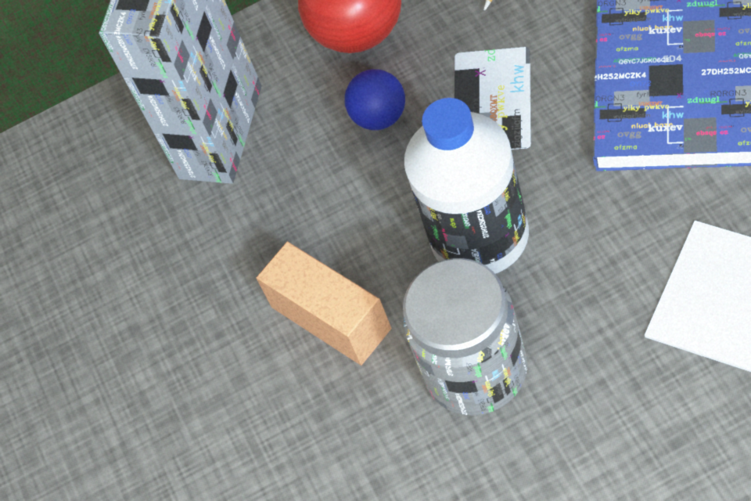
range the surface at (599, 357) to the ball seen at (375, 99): 24 cm
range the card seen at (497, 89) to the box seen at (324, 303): 22 cm
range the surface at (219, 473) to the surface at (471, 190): 25 cm
